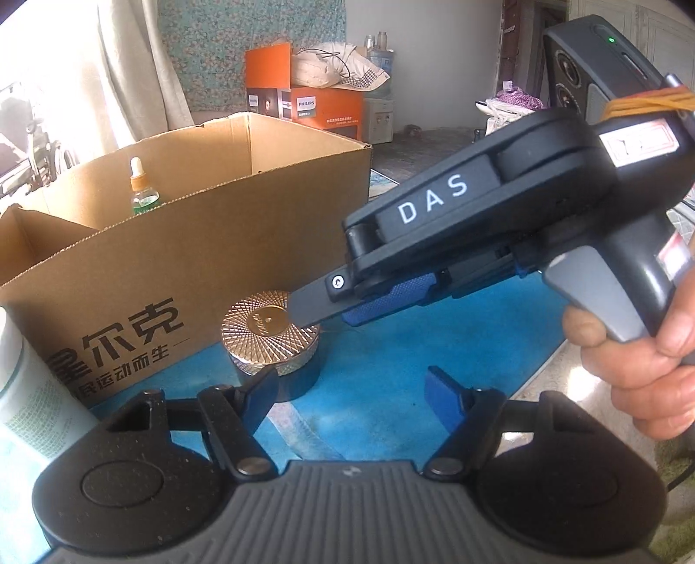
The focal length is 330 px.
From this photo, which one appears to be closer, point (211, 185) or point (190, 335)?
point (190, 335)

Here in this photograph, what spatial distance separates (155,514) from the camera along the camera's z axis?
4.0cm

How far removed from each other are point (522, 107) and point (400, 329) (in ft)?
4.909

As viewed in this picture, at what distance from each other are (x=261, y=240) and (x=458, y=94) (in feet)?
11.286

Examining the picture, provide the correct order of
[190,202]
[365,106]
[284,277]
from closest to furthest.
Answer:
1. [190,202]
2. [284,277]
3. [365,106]

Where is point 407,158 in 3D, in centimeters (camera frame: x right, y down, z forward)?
(39.1, -94.6, 205.6)

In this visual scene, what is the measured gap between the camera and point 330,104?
133.3 cm

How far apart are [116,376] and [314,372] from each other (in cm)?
13.9

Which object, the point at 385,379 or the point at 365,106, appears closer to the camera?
the point at 385,379

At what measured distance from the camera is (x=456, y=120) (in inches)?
115.11

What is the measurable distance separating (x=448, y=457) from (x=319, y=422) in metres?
0.134

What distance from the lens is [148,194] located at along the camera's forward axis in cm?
29.0

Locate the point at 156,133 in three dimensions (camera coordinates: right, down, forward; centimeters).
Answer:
(-79.9, -67.4, 104.5)

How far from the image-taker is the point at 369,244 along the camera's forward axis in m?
0.100

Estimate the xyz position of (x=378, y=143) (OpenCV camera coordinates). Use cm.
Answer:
(22.0, -117.0, 229.0)

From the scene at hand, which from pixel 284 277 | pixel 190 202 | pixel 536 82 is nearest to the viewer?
pixel 190 202

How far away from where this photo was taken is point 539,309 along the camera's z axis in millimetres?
268

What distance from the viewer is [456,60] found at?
7.974 feet

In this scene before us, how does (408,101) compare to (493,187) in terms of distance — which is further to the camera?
(408,101)

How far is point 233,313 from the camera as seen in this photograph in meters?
0.183

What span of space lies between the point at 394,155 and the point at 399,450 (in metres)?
2.211

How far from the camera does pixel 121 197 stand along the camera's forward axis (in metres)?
0.289

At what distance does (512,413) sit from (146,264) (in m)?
0.185
